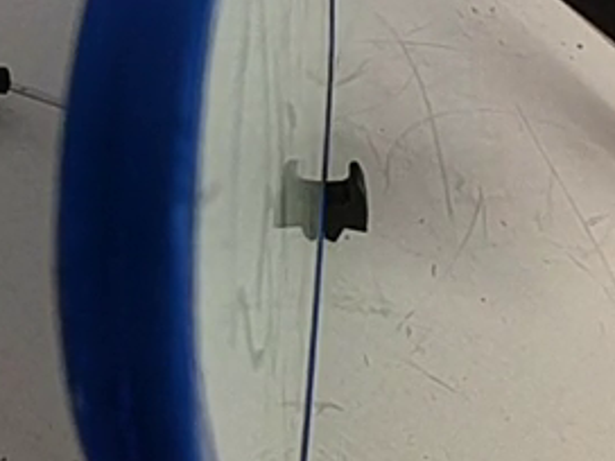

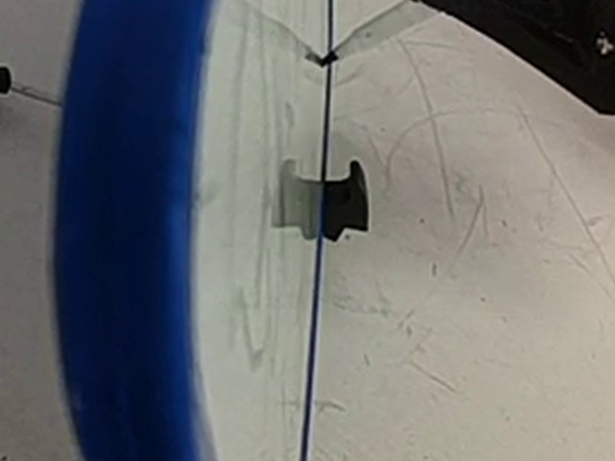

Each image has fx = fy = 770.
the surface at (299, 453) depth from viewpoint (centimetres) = 26.4
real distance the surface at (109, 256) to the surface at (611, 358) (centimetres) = 39.4
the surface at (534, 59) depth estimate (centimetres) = 23.3
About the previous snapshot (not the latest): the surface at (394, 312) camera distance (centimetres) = 32.8
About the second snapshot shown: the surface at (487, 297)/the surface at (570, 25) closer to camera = surface at (570, 25)
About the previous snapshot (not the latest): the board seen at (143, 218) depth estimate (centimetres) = 4.6
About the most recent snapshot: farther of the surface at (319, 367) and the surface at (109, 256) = surface at (319, 367)
